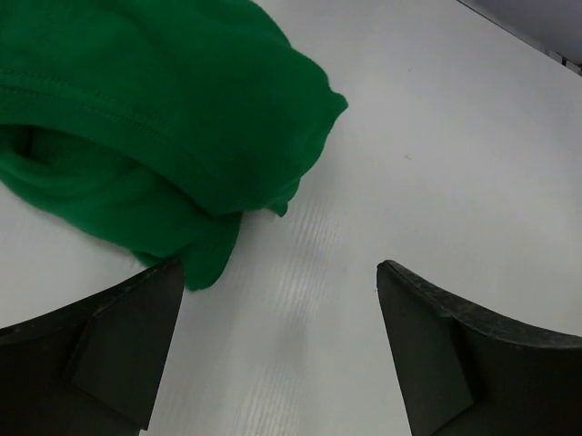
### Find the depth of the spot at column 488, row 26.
I'd estimate 36.9 cm.

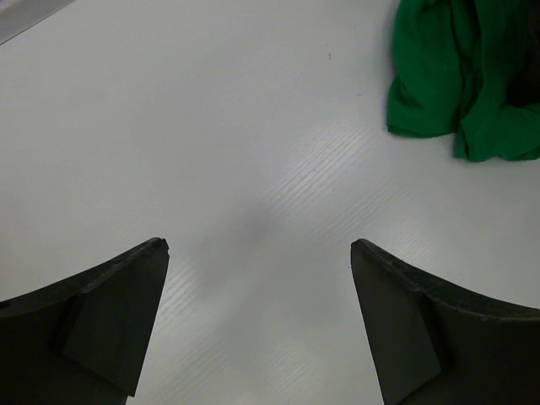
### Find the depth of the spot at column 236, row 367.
I'd estimate 28.8 cm.

